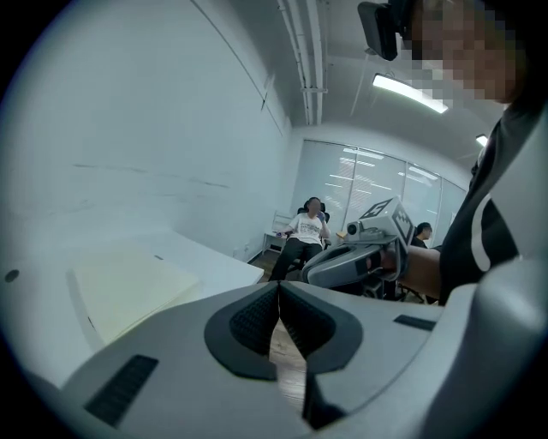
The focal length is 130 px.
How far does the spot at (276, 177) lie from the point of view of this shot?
approximately 86.6 in

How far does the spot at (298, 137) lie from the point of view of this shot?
approximately 94.0 in

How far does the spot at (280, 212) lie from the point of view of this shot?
approximately 102.6 in

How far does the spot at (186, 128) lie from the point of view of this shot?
approximately 22.3 in

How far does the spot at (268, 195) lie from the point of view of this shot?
approximately 80.0 in

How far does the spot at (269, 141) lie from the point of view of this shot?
approximately 63.7 in

